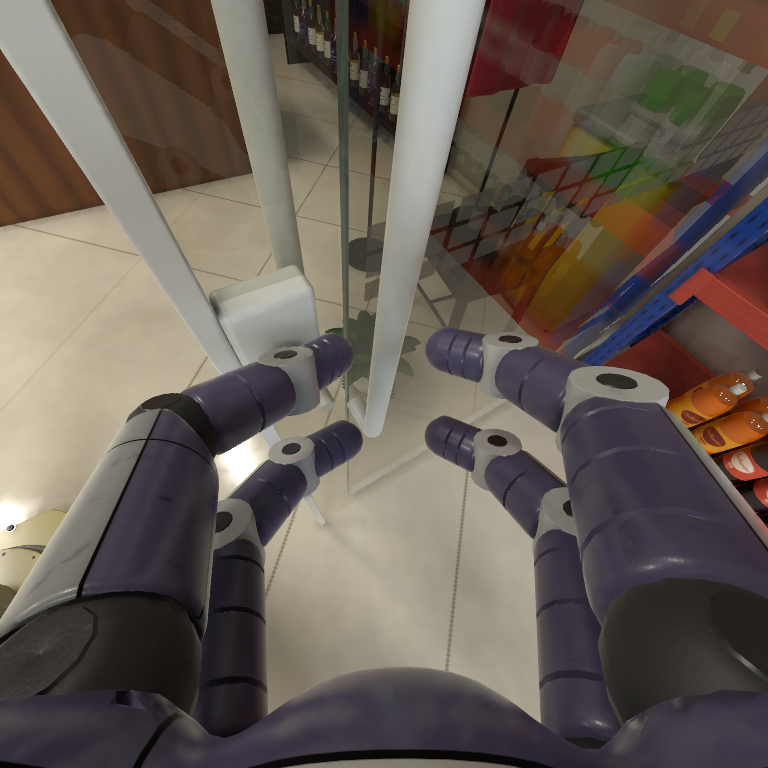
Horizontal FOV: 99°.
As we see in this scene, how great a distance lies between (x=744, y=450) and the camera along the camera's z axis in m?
1.11

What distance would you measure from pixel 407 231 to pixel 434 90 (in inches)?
2.18

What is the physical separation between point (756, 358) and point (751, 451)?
598mm

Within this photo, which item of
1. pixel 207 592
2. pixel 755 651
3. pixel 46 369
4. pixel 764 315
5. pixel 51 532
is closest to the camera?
pixel 755 651

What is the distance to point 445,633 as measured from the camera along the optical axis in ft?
3.51

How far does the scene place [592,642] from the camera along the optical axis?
0.09 m

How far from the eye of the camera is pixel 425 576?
114.4 cm

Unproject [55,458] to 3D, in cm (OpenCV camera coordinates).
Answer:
(-123.1, 27.9, 121.9)

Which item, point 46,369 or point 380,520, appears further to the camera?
point 46,369

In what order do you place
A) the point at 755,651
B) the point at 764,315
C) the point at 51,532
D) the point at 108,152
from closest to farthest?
1. the point at 755,651
2. the point at 108,152
3. the point at 764,315
4. the point at 51,532

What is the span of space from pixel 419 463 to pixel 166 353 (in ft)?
4.05

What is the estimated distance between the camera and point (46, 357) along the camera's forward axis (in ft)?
4.64

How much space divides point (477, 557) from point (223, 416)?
4.268ft

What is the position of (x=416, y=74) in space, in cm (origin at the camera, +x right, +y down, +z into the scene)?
(1.1, -10.7, 11.2)

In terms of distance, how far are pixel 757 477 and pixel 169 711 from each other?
1689 mm

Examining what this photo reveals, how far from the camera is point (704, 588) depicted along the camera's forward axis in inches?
1.89

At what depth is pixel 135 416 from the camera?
0.338 feet

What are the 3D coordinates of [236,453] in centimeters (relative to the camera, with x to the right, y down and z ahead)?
(-58.5, 27.6, 129.0)

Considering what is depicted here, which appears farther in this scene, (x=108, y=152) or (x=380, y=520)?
(x=380, y=520)

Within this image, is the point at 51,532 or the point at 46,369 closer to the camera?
the point at 51,532

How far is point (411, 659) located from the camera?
1029mm

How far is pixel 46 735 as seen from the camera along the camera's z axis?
0.03 meters

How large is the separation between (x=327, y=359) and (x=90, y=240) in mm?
2378
